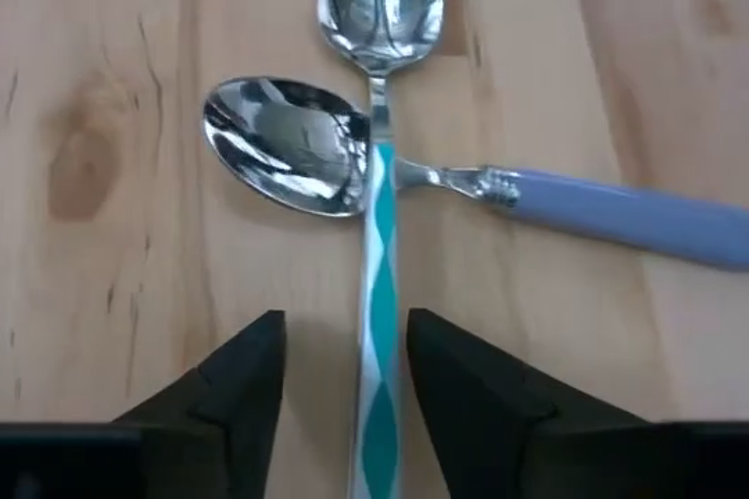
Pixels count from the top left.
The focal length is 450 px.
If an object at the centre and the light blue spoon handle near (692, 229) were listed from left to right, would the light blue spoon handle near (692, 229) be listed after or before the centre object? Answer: After.
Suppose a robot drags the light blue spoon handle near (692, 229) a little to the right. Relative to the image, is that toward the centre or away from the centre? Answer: Away from the centre.
